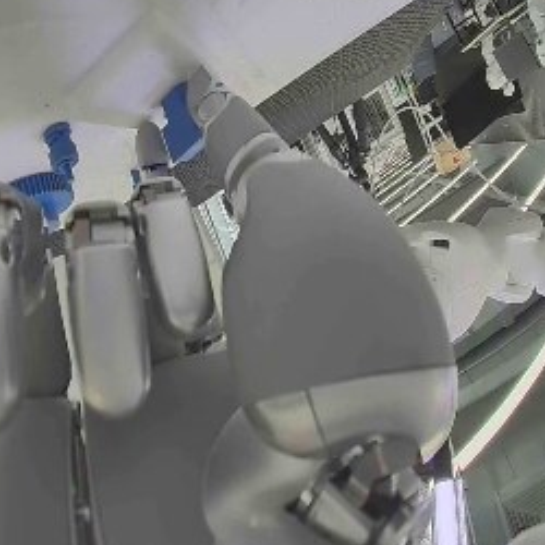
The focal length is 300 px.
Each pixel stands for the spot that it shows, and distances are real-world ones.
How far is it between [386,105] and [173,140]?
2.85m

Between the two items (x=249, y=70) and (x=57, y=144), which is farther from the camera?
(x=249, y=70)

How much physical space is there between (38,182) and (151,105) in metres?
0.07

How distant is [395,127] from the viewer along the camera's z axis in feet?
8.45

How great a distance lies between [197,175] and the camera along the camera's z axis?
14.28 inches

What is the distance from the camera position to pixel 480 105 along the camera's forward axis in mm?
2517

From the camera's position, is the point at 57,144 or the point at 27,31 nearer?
the point at 27,31

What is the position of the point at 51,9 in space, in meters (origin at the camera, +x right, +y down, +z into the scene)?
(-0.061, -0.055, 0.050)

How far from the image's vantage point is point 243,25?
107mm

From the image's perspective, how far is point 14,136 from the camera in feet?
0.28

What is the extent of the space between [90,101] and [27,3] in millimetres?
59

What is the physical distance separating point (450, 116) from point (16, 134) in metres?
3.51

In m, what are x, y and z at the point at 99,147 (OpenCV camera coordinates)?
(-0.101, -0.054, 0.143)

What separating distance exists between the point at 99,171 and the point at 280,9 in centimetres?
14.7

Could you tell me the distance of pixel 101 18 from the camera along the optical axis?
0.07 meters

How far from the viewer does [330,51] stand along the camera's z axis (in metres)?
0.19

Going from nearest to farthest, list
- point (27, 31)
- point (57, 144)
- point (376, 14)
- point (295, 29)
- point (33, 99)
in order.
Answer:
1. point (27, 31)
2. point (33, 99)
3. point (57, 144)
4. point (295, 29)
5. point (376, 14)

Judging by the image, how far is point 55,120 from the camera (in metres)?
0.10

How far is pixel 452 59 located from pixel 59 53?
11.154ft

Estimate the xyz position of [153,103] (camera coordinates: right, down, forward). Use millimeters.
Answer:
(-61, -67, 129)

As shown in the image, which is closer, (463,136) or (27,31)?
(27,31)

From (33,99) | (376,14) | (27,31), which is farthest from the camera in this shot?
(376,14)

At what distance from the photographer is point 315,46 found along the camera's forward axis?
6.78 inches
